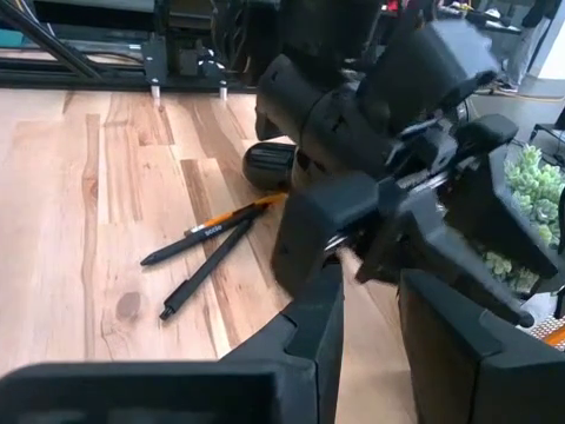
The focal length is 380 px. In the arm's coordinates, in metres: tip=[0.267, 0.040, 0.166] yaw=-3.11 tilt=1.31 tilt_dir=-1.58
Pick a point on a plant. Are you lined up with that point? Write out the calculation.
Plant: at (537, 181)
Going straight down, the gripper lands: below the image
Error right in the image ≈ 0.157 m
Error up in the image ≈ 0.182 m
Image right, in the arm's axes = (cos(yaw), sin(yaw)) = (cos(-3.11), sin(-3.11)) = (-1.000, -0.032)
Image up, in the arm's axes = (-sin(yaw), cos(yaw)) = (0.032, -1.000)
Move = error right × image right + error up × image up = 0.157 × (-1.000, -0.032) + 0.182 × (0.032, -1.000) = (-0.151, -0.187) m
Target = tip + move = (0.267, 0.040) + (-0.151, -0.187) = (0.116, -0.147) m
Length of the move = √((-0.151)² + (-0.187)²) = 0.240 m
Lined up (within 0.02 m)? 0.240 ≥ 0.02, so no
